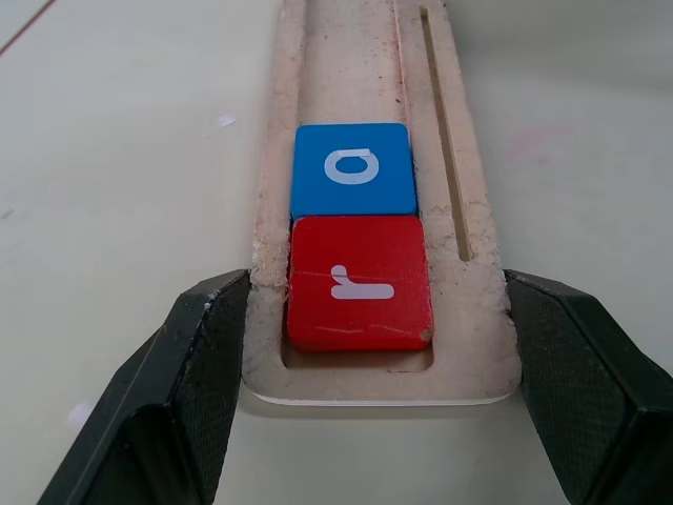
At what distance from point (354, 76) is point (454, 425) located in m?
0.106

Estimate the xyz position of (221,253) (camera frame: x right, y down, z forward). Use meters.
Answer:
(-0.033, -0.001, 0.122)

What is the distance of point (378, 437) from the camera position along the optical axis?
0.095 meters

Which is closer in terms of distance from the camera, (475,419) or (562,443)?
(562,443)

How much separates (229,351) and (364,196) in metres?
0.049

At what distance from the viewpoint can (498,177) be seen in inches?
4.99

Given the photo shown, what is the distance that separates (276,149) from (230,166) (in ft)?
0.083

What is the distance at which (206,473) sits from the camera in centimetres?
6.8

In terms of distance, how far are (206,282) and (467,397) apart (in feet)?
0.199

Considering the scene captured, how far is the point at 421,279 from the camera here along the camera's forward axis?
0.092 metres

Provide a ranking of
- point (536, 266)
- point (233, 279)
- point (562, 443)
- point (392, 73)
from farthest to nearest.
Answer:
point (392, 73)
point (536, 266)
point (233, 279)
point (562, 443)

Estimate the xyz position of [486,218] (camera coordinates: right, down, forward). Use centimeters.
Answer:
(3.8, -0.9, 10.4)

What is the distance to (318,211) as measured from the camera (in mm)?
102

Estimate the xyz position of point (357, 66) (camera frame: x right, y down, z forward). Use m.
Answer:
(0.007, -0.061, 0.134)

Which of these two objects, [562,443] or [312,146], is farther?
[312,146]

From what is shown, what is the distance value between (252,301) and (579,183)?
3.95 inches

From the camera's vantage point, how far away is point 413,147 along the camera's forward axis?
119mm

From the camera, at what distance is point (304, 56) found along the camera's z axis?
0.449ft

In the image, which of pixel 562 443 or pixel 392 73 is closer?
pixel 562 443

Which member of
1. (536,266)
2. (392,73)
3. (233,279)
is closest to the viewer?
(233,279)

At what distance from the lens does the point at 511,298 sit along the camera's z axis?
94mm

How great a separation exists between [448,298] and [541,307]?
2.0 cm

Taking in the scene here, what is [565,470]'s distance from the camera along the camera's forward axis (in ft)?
0.233
